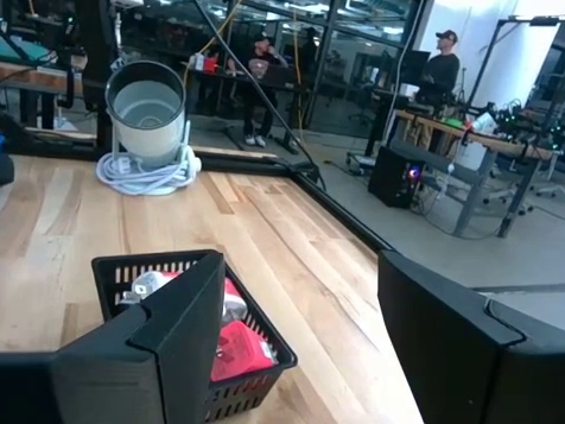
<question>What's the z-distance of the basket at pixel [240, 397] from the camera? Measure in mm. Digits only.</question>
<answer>257</answer>
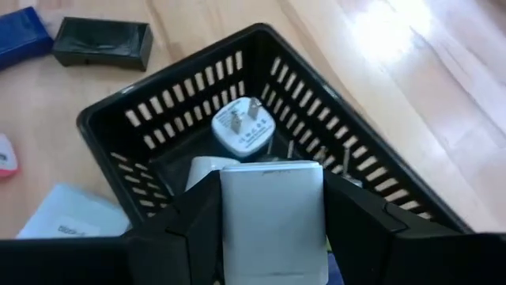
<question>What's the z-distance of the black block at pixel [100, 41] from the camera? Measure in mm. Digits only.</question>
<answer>182</answer>
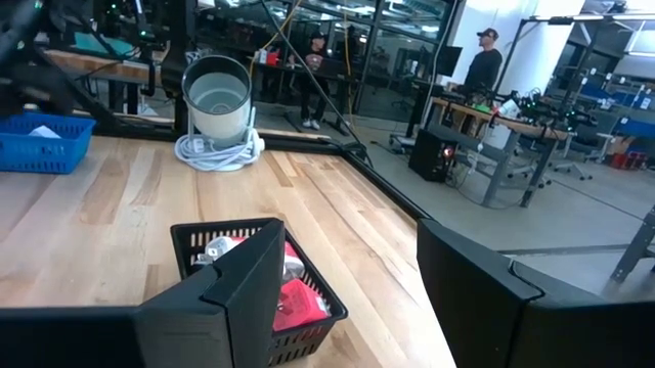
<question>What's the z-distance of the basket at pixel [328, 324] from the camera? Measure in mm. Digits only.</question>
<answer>259</answer>
